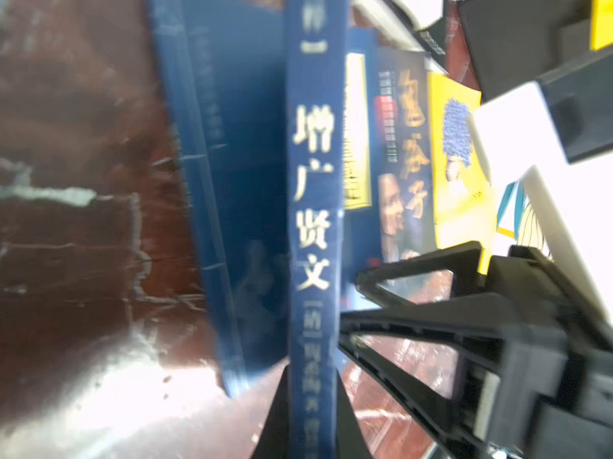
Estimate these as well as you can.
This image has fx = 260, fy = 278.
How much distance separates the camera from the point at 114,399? 110 millimeters or so.
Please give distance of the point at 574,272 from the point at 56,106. 212 millimeters
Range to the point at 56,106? I'd say 94 millimeters.
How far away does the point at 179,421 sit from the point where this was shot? Roughly 128 millimeters from the viewpoint.
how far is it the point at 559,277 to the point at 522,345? ~61 millimeters
